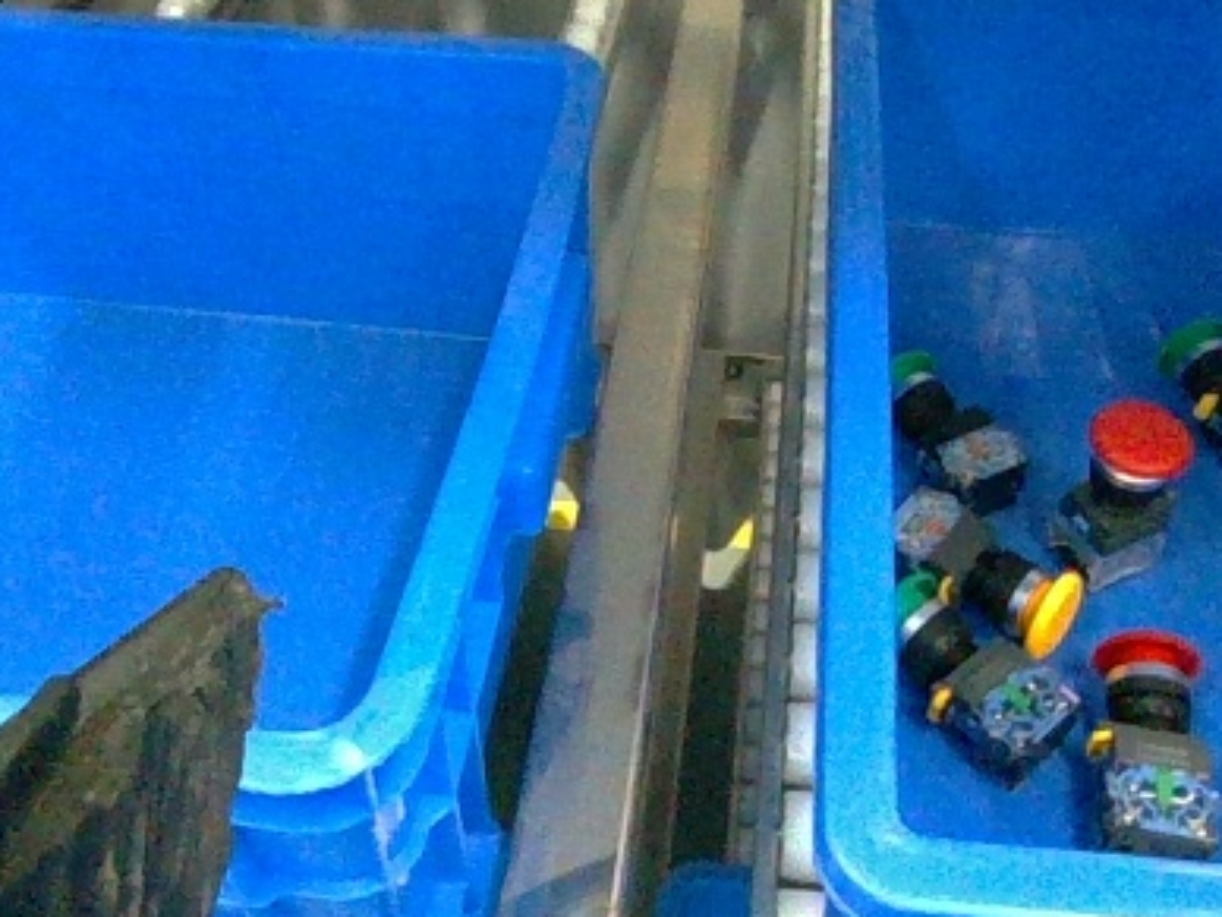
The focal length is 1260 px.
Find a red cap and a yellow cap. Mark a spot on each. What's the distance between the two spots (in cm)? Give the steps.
Red cap: pixel (1138, 439), depth ~ 51.1 cm
Yellow cap: pixel (1050, 606), depth ~ 48.4 cm
Gap in the image plane ~ 7.7 cm
Depth gap = 51.1 - 48.4 = 2.7 cm
Total distance = sqrt(gap in the image plane**2 + depth gap**2) = sqrt(7.7**2 + 2.7**2) = 8.2 cm
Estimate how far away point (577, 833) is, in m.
0.404
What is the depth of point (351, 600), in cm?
52.0
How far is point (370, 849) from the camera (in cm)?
30.7
